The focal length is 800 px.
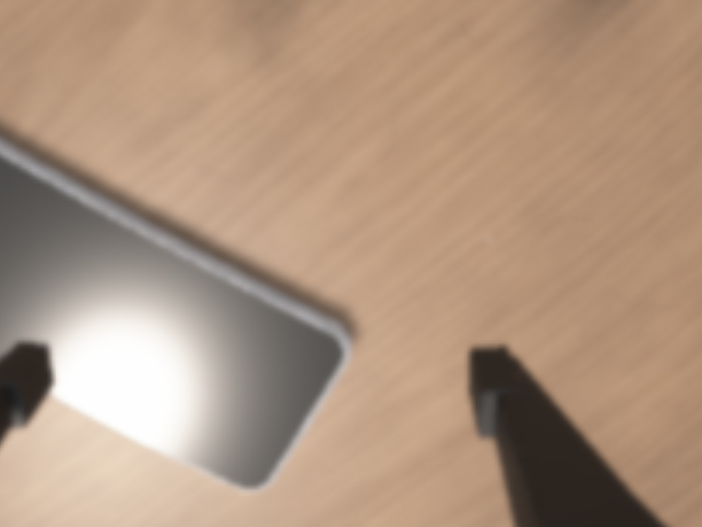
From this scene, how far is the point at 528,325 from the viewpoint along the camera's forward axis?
0.25 metres

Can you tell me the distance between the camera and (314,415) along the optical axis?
25.1cm

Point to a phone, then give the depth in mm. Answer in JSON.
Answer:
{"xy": [118, 311], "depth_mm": 238}

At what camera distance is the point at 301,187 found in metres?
0.23

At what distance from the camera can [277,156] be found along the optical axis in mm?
232

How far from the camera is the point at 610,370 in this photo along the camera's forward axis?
25.7 centimetres

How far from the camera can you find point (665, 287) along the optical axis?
248 mm
